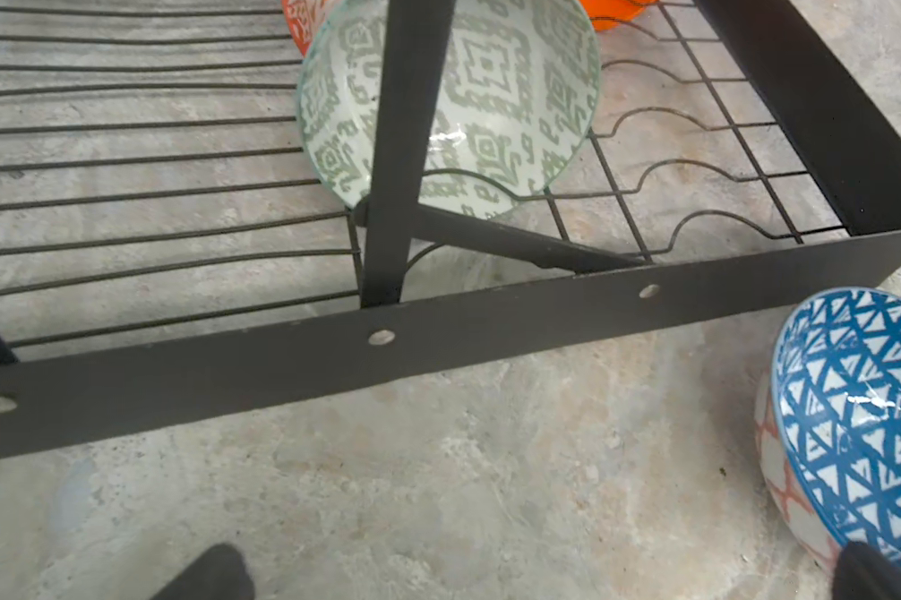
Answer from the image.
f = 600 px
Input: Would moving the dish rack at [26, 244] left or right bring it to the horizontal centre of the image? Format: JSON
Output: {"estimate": "right"}
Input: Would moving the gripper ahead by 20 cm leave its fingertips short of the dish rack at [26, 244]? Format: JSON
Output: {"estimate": false}
